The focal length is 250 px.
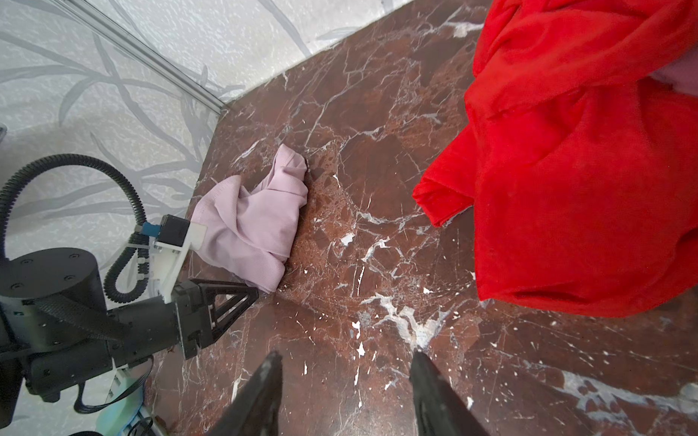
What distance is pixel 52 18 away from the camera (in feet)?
1.741

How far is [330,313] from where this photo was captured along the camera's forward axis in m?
0.314

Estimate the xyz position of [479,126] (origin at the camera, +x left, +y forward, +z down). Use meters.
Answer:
(-0.104, 0.207, -0.069)

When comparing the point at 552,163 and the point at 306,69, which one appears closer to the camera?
the point at 552,163

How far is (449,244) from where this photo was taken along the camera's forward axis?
0.851 feet

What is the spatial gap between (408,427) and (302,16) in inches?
25.00

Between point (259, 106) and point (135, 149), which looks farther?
point (135, 149)

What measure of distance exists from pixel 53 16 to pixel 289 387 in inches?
33.79

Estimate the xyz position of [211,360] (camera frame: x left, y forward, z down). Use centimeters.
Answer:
(23.1, 41.8, 22.4)

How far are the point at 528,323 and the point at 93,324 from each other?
368 millimetres

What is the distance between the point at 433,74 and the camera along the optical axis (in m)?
0.338

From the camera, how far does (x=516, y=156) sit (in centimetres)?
18.6

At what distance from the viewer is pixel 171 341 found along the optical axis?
0.912 feet

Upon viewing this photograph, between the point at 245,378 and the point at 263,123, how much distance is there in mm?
467

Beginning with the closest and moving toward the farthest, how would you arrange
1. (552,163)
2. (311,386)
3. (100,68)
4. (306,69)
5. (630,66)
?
(630,66), (552,163), (311,386), (306,69), (100,68)

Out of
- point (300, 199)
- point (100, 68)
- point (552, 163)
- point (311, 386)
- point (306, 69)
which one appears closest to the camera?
point (552, 163)

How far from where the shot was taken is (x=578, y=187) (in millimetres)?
169

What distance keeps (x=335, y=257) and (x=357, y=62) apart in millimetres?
320

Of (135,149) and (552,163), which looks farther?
(135,149)

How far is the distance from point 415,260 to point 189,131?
30.88 inches

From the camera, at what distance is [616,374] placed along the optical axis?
17.3 cm

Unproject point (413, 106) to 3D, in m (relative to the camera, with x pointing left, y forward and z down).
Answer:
(-0.085, 0.340, -0.138)

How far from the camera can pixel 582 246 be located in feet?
0.579
